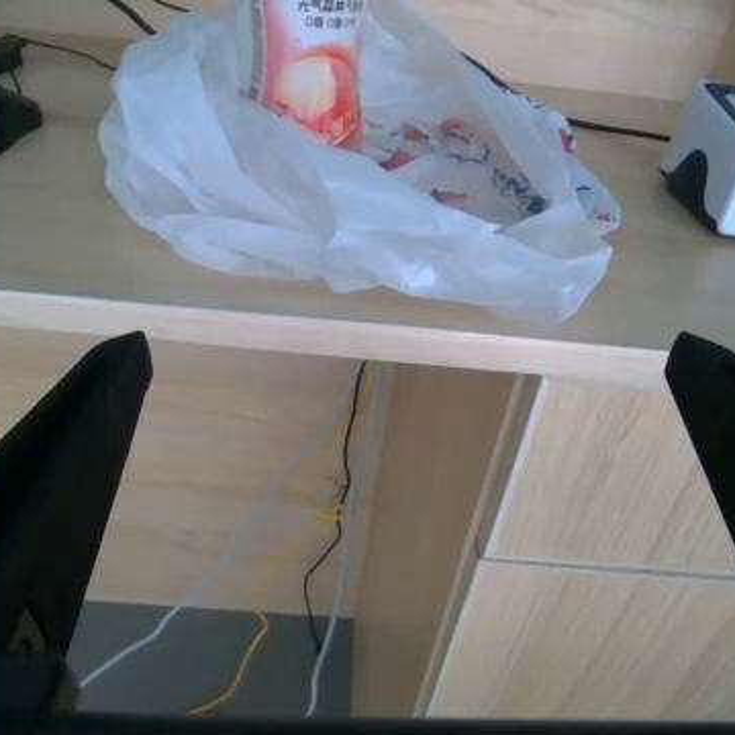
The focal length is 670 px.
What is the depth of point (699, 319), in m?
0.324
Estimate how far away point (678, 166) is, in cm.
45.6
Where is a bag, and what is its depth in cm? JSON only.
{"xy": [462, 215], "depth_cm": 23.6}
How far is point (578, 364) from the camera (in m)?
0.306
